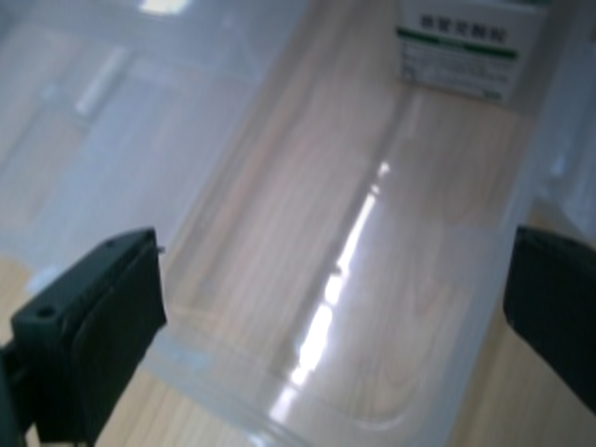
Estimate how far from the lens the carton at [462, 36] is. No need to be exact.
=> Depth: 231 mm.
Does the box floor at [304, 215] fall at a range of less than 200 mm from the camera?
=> no
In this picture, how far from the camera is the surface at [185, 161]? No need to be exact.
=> Roughly 309 mm.
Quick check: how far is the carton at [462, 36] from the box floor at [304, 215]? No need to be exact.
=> It comes to 141 mm.
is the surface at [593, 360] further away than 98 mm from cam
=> no
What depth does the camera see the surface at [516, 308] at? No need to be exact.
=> Estimated at 94 mm.
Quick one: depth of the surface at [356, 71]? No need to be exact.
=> The depth is 300 mm.
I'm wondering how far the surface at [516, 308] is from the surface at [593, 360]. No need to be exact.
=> My estimate is 20 mm.
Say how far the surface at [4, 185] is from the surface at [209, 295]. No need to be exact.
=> 225 mm
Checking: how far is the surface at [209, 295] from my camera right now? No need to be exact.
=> Looks like 267 mm.
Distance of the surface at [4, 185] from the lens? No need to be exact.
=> Its depth is about 343 mm.
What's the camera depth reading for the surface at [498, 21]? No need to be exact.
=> 212 mm or so.
